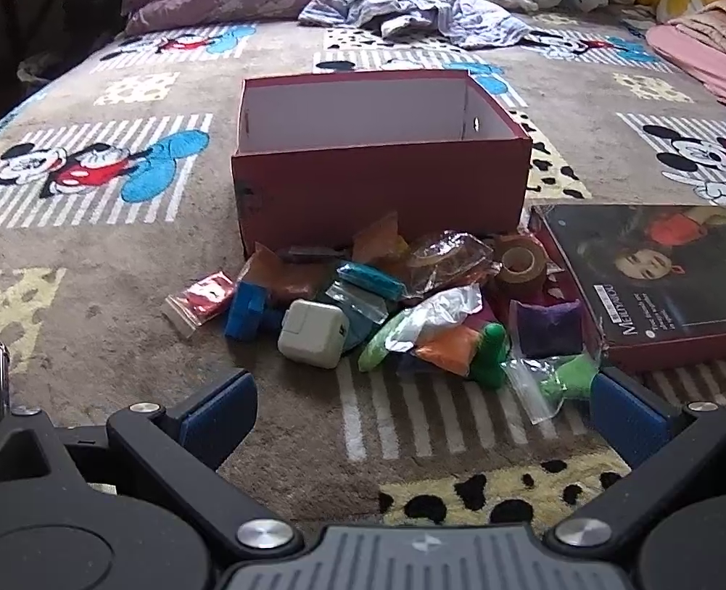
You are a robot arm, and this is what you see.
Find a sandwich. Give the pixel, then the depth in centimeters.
not in frame
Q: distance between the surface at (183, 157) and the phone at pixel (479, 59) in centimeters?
no phone visible
Checking: how far is the open red box at pixel (379, 189) from my camera right now in centimeters?
48.4 cm
Point to any blanket.
(67, 283)
